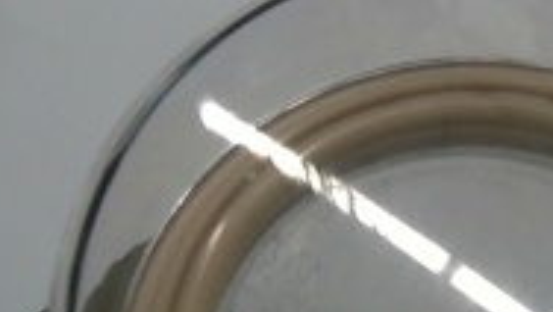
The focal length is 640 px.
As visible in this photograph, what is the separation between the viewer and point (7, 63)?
10.35 inches

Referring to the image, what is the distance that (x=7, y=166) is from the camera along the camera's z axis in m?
0.23

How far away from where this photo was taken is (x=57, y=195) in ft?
0.71

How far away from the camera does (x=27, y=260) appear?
0.20m

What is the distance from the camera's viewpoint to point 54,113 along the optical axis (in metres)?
0.24

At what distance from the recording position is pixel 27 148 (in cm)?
23.3

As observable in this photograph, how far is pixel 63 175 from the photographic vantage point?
0.733 ft
